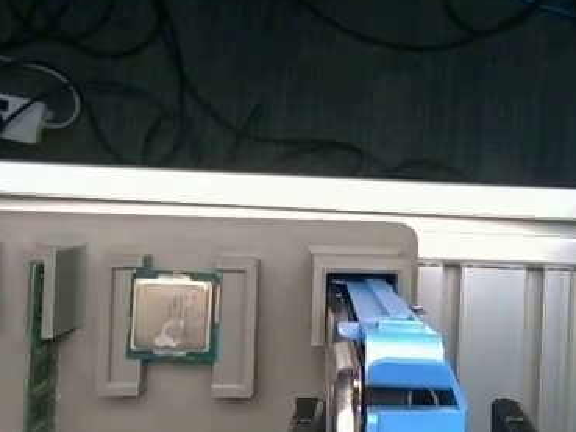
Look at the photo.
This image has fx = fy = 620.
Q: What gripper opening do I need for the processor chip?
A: about 3.5 centimetres
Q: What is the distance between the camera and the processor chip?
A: about 25.7 centimetres
